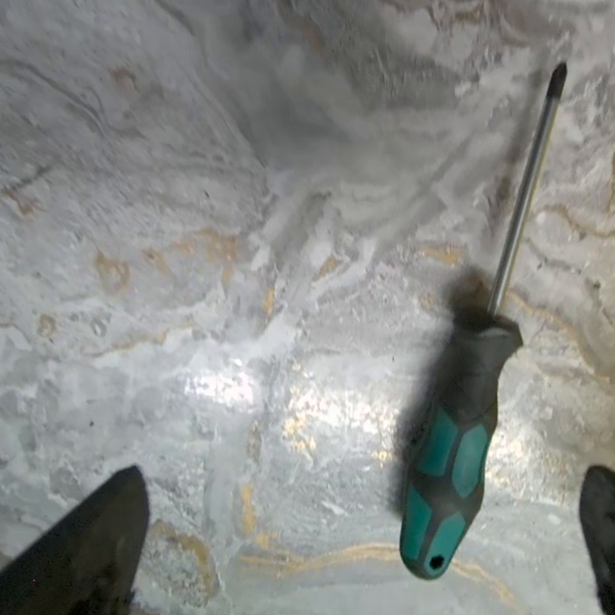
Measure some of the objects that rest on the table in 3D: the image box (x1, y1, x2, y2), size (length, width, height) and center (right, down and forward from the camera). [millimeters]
1. green black screwdriver: [400, 63, 567, 579], [196, 27, 32], [72, 4, 176] mm

